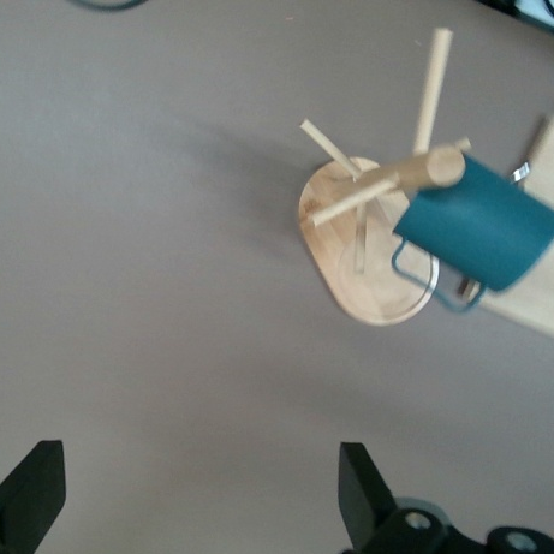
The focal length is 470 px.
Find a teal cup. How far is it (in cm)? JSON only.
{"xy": [482, 225], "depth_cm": 32.5}
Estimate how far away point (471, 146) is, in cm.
56.9
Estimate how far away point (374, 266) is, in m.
0.583
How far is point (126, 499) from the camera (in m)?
0.634
